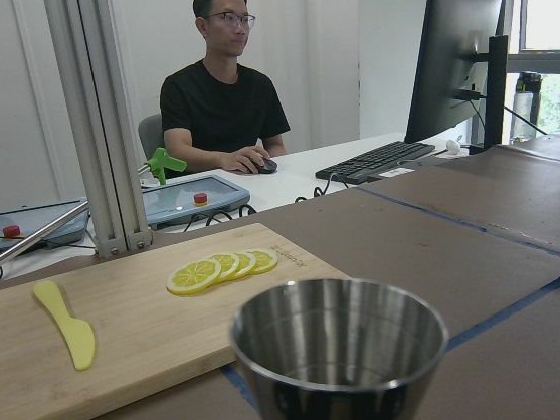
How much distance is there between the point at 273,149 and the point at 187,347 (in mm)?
1569

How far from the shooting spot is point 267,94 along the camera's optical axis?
1863 millimetres

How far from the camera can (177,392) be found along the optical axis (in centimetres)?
35.7

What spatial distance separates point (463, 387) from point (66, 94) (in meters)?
0.494

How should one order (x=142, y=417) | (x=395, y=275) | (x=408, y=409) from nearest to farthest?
1. (x=408, y=409)
2. (x=142, y=417)
3. (x=395, y=275)

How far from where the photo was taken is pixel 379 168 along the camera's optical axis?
4.105 feet

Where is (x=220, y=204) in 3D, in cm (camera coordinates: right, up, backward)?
(-12.9, 1.2, -102.7)

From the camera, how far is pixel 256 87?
1.831 meters

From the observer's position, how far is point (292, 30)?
8.563 feet

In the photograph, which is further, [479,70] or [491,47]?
[479,70]

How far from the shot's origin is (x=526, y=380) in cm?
34.1

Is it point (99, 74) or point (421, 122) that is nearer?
point (99, 74)

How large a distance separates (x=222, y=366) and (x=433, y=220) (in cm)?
39.6

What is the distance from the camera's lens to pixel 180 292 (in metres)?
0.464

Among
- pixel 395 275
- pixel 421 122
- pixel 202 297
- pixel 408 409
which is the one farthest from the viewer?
pixel 421 122

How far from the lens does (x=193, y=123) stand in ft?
5.618

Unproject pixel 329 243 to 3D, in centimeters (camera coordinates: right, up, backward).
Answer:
(6.4, -4.4, -60.4)

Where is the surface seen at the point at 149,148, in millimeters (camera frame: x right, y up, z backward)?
(-483, 229, -1753)

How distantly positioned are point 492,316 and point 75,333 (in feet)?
1.224

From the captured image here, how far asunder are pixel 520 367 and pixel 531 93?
110.5 cm

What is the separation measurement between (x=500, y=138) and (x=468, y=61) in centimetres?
19.6

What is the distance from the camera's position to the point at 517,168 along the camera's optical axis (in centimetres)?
87.7
